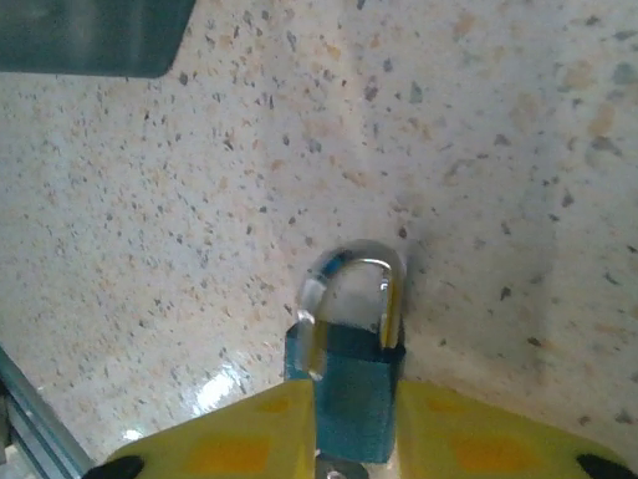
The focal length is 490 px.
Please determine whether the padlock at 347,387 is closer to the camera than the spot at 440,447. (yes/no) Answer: no
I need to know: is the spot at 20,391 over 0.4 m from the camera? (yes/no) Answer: no
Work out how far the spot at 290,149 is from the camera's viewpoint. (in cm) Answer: 10.8 cm
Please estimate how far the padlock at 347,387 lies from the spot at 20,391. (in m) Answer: 0.298 m
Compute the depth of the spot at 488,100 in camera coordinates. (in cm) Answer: 7.5 cm
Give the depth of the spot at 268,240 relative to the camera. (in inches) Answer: 4.7 in
